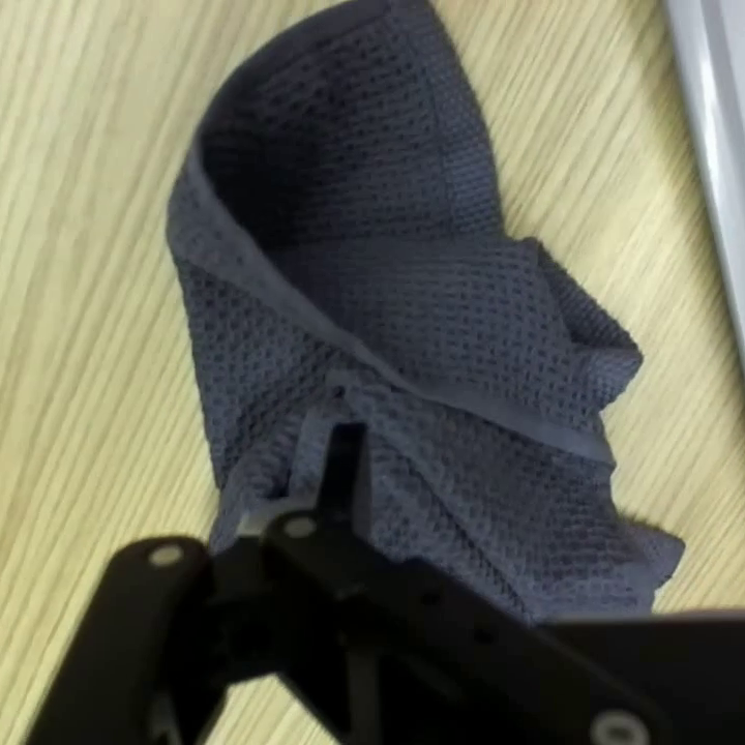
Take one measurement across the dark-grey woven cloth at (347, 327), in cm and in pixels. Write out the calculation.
Physical size: about 13.2 cm
Opposite edges: (193, 349), (587, 294)
Size in the image = sqrt((587 - 193)^2 + (349 - 294)^2) = 398 px
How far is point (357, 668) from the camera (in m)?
0.098
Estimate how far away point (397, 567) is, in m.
0.099
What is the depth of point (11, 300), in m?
0.257
